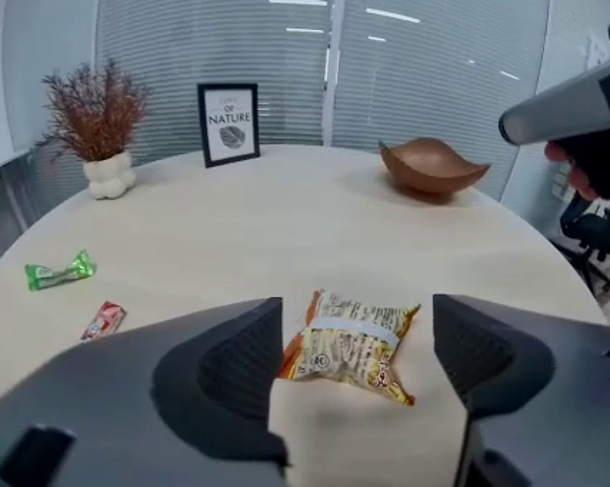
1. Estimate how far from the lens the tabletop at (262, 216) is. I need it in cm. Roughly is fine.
34cm
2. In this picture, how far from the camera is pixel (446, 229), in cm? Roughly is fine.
29cm
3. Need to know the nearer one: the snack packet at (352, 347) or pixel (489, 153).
The snack packet at (352, 347)
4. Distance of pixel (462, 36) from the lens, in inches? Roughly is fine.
18in
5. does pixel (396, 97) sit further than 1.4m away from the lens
No
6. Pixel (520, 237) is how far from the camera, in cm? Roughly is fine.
25cm
